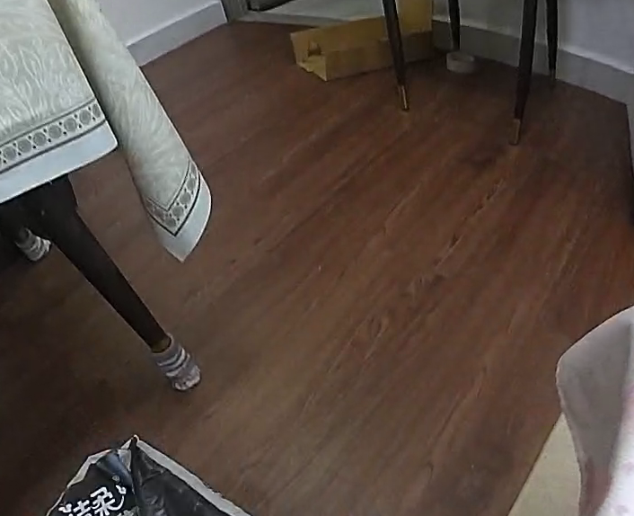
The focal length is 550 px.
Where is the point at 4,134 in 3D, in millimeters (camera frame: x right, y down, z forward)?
(-241, -112, 387)

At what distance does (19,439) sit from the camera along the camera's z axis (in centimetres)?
74.0

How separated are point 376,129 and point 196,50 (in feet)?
3.12

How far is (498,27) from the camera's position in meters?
1.52

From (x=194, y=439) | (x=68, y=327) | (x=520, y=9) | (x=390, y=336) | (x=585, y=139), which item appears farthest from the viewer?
(x=520, y=9)

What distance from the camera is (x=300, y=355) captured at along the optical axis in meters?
0.82

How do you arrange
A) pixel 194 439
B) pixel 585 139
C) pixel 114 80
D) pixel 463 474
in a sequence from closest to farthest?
pixel 114 80
pixel 463 474
pixel 194 439
pixel 585 139

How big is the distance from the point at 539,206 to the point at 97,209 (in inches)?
37.35

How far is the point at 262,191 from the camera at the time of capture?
1152mm

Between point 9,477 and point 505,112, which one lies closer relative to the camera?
point 9,477

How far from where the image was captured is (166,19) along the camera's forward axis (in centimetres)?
193.8

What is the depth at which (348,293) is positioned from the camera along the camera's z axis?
90.6 cm

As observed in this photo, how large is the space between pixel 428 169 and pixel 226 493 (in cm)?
79.0

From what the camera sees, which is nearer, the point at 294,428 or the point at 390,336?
the point at 294,428

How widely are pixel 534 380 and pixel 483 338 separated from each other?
105 mm

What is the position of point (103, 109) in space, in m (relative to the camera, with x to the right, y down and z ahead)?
(-0.179, -0.139, 0.453)

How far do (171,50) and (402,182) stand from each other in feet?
4.21

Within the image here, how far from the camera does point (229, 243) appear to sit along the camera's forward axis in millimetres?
1033

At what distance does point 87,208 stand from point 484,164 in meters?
0.89

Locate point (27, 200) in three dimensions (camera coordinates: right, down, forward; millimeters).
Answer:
(-304, -74, 536)

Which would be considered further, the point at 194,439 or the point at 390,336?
the point at 390,336

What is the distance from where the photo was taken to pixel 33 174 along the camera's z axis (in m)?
0.42

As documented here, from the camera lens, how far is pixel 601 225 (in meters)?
0.99
